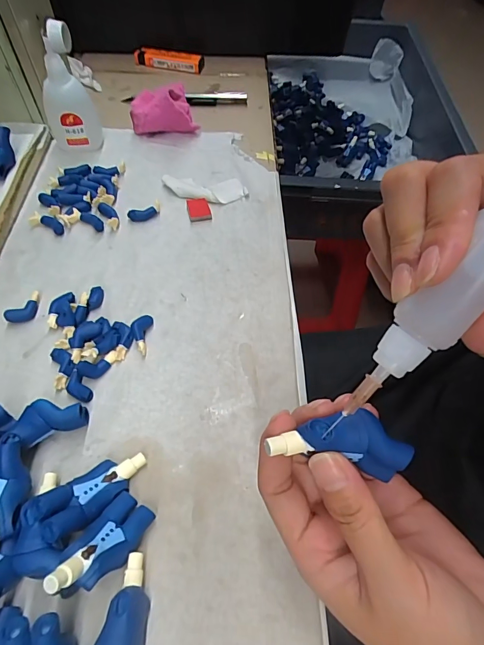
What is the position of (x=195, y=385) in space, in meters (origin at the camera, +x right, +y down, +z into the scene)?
(-0.030, 0.040, 0.252)

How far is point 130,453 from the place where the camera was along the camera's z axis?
8.95 inches

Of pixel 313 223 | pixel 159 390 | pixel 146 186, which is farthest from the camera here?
pixel 313 223

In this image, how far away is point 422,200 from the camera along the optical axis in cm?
14.0

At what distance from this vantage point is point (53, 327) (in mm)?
268

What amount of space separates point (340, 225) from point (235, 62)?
268mm

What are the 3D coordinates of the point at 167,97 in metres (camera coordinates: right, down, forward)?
(-0.069, -0.207, 0.362)

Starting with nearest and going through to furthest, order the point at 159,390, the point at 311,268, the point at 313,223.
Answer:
the point at 159,390
the point at 313,223
the point at 311,268

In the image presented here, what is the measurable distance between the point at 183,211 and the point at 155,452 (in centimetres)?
20.2

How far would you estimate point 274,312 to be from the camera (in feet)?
0.934

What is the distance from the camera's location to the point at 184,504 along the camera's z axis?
0.701 ft

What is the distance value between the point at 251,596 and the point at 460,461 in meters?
0.151

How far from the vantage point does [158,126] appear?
0.385m

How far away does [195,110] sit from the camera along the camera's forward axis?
0.430m

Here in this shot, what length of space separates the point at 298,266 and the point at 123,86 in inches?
33.32

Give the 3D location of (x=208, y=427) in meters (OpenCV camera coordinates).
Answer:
(-0.020, 0.064, 0.238)

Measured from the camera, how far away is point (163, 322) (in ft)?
0.909

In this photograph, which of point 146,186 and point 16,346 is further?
point 146,186

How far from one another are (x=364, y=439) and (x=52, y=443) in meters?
0.178

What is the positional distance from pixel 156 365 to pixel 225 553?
0.117 m

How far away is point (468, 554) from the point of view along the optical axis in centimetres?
16.7

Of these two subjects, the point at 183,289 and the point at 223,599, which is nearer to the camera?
the point at 223,599

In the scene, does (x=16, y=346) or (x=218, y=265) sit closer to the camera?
(x=16, y=346)
